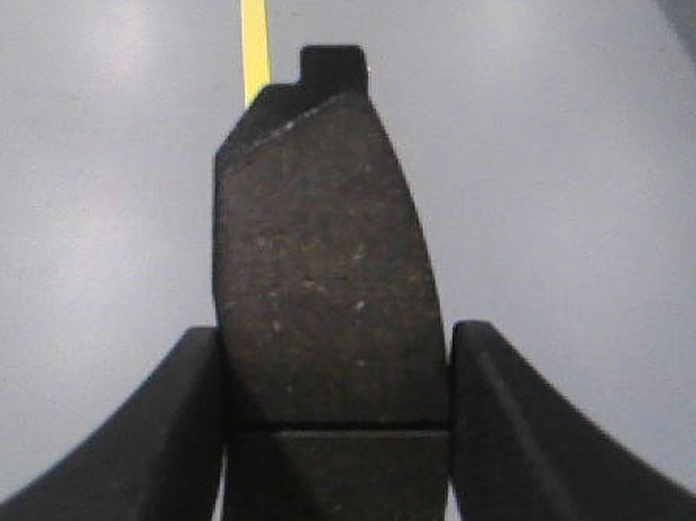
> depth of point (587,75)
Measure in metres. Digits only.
1.67
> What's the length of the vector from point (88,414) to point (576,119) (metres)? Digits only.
1.08
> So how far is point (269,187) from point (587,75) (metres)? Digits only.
1.68
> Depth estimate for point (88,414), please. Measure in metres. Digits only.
1.14
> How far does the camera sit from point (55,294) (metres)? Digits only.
1.27
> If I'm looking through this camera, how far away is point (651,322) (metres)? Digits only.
1.29
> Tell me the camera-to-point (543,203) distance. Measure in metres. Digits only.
1.44
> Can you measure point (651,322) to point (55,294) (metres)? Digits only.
0.98
